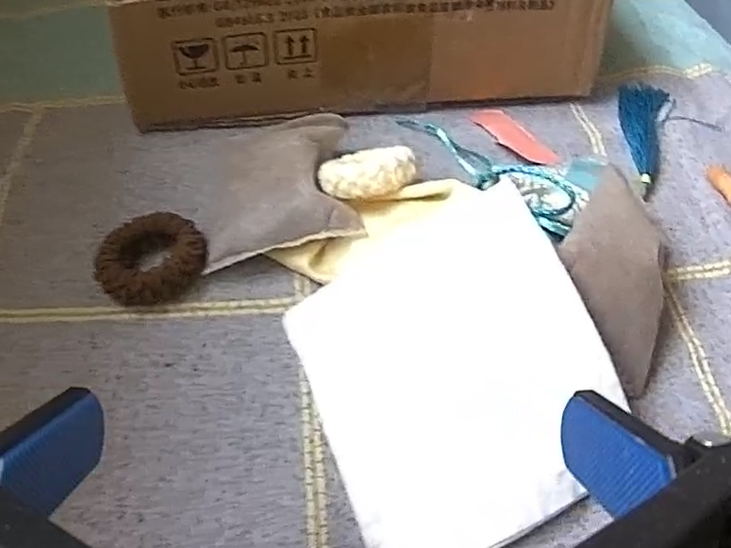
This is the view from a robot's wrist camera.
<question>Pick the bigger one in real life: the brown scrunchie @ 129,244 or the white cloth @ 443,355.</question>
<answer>The white cloth.</answer>
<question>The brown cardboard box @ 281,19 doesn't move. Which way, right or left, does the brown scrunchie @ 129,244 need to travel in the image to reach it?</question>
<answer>Right.</answer>
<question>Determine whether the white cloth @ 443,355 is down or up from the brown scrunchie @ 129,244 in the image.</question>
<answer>Down.</answer>
